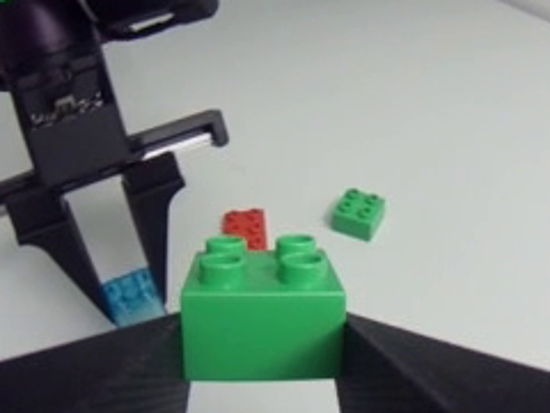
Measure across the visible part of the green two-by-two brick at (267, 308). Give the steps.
Actual size ≈ 3.2 cm
Edges: (179, 308), (344, 308)
Size in the image = 344 - 179 = 165 px
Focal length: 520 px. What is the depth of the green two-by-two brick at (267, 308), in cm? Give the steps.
Depth = focal length * actual size / size in the image = 520 * 3.2 / 165 = 10.1 cm
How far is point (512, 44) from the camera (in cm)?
62.5
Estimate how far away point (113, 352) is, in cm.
7.0
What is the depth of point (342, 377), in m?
0.098
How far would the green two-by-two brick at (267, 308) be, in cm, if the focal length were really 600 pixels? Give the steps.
Depth = focal length * actual size / size in the image = 600 * 3.2 / 165 = 11.6 cm
